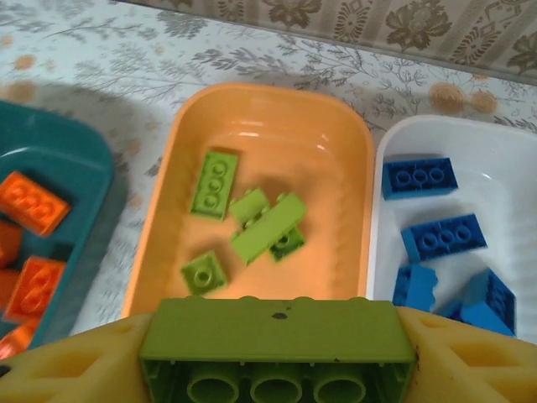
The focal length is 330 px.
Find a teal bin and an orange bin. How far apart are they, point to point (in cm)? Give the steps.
Teal bin: pixel (62, 154), depth ≈ 31.8 cm
Orange bin: pixel (299, 142), depth ≈ 32.3 cm
Difference across the image ≈ 23.2 cm
Depth difference = 32.3 - 31.8 = 0.5 cm
Straight-line distance = √(difference across the image² + depth difference²) = √(23.2² + 0.5²) = 23.2 cm
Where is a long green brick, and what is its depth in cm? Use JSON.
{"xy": [245, 350], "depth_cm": 7.0}
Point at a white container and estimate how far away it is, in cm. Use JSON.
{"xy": [492, 157], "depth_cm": 29.5}
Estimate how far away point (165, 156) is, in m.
0.25
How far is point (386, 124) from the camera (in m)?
0.34
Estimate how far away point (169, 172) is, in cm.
25.7
